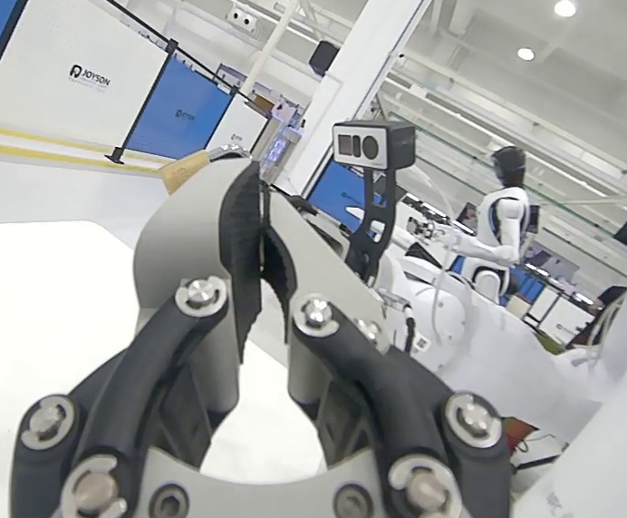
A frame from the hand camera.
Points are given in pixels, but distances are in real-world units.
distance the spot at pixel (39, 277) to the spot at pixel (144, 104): 3.34 metres
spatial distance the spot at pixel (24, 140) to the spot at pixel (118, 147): 0.94 metres
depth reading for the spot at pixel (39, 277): 0.59 metres
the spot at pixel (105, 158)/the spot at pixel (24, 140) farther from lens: the spot at pixel (105, 158)
